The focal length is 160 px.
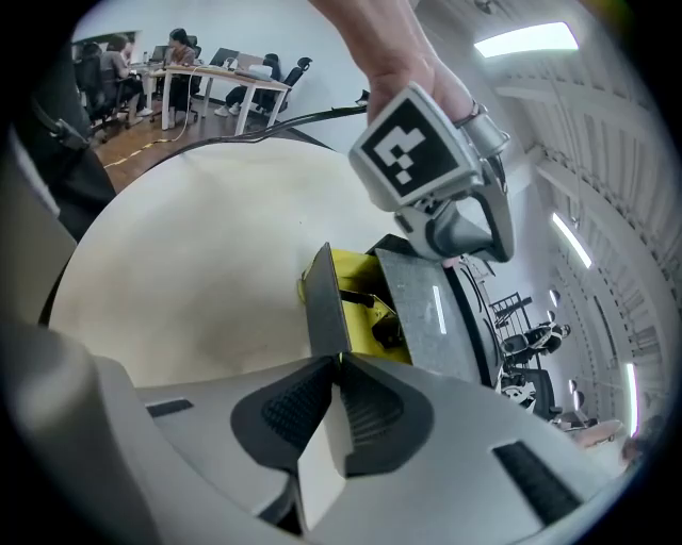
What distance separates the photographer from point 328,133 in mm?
2228

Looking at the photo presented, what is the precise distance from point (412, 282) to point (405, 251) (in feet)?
0.118

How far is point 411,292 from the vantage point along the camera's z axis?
0.141 m

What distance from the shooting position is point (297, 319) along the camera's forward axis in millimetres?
134

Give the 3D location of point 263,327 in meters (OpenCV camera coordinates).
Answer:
(-0.060, 0.046, 0.116)

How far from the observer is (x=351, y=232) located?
0.789 feet

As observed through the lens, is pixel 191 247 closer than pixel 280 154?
Yes

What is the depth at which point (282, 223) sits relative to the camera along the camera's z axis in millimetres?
179

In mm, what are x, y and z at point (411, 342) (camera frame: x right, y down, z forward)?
(56, 57, 112)

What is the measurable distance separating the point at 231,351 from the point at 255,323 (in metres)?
0.028

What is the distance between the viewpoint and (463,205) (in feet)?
8.824

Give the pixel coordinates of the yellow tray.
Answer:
[346,271]

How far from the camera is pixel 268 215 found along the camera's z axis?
0.565 ft

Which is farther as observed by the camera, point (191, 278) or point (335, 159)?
point (335, 159)

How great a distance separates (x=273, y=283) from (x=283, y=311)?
0.088 ft

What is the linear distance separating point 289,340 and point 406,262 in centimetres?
13.5

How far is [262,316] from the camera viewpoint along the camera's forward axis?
0.392 feet

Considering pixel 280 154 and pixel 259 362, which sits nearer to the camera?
pixel 259 362
